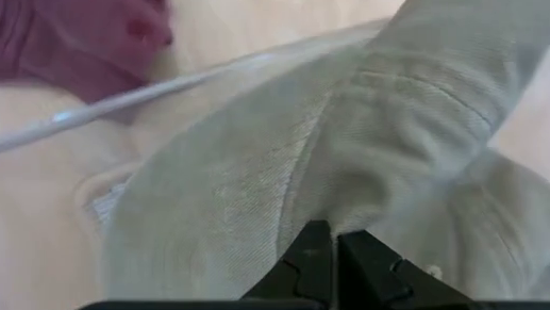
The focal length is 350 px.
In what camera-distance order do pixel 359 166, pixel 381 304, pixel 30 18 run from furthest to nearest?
1. pixel 30 18
2. pixel 359 166
3. pixel 381 304

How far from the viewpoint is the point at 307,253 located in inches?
3.02

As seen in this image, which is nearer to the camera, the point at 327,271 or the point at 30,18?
the point at 327,271

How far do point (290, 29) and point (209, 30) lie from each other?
4.9 centimetres

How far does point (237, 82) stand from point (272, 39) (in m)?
0.03

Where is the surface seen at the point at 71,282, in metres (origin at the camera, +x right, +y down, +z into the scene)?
(-0.111, 0.070, 0.192)

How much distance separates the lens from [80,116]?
0.630ft

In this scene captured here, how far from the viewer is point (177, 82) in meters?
0.20

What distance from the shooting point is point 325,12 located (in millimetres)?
218

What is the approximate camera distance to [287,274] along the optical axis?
0.07 meters

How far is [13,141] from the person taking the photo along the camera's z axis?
0.19 m

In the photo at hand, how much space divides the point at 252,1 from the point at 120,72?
8.6 centimetres

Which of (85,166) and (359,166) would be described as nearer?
(359,166)

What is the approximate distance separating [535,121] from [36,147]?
33.2cm

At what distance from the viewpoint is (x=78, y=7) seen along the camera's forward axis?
18.8cm

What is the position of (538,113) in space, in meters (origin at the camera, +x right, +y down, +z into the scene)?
(0.203, -0.032, 0.251)

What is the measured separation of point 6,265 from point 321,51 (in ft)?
0.70

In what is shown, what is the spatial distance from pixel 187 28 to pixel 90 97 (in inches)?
2.57

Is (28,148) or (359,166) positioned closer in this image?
(359,166)

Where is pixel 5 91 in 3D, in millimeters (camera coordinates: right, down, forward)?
(-138, -33, 185)

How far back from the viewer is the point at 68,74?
19.0 centimetres

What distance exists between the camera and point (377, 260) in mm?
72

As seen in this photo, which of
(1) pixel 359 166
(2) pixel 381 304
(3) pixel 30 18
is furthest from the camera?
(3) pixel 30 18
